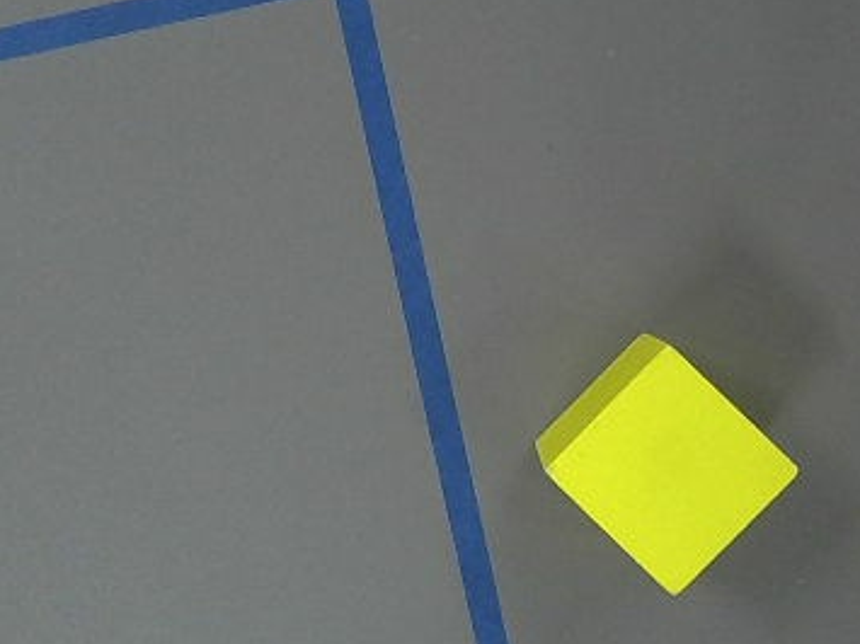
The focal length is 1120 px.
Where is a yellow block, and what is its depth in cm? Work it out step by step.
Pixel: (652, 449)
Edges: (599, 524), (726, 397)
Apparent span = sqrt((726 - 599)^2 + (524 - 397)^2) = 180 px
Real span ≈ 5.0 cm
Depth = focal length * real span / apparent span = 1120 * 5.0 / 180 = 31.1 cm
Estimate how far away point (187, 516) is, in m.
0.363
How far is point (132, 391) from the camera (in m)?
0.361
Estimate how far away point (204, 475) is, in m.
0.362
